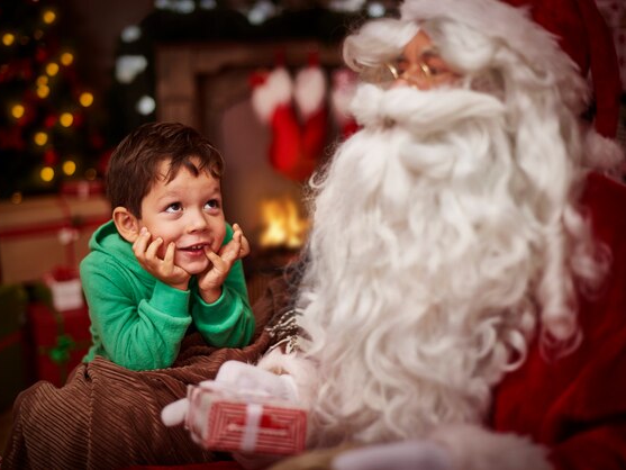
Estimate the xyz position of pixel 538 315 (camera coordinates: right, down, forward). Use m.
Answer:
(0.32, 0.11, 1.00)

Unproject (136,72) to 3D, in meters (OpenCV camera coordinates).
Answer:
(-0.86, -0.79, 3.41)

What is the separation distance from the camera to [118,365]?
122 centimetres

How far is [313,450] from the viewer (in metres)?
1.04

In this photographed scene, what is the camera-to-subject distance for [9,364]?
2668mm

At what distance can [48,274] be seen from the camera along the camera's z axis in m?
2.83

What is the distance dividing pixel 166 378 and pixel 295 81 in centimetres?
277

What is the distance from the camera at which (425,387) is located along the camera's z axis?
1.00m

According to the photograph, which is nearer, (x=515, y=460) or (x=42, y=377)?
(x=515, y=460)

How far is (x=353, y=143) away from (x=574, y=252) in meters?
0.37

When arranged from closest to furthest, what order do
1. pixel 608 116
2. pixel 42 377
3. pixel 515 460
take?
pixel 515 460
pixel 608 116
pixel 42 377

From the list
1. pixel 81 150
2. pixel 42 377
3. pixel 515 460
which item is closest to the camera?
pixel 515 460

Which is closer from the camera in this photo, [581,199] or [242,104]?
[581,199]

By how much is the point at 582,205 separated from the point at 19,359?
2.35 meters

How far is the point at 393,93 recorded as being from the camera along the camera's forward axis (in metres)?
1.03

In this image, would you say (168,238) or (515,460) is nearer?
(515,460)

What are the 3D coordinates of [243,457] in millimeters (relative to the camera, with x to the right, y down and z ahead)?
(-107, 341, 1072)

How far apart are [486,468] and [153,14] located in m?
2.92

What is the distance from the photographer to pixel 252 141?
377 cm

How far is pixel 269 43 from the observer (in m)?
3.61

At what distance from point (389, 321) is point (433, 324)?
6 centimetres

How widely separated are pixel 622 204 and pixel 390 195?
13.3 inches

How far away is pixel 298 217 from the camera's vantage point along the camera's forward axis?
152 inches
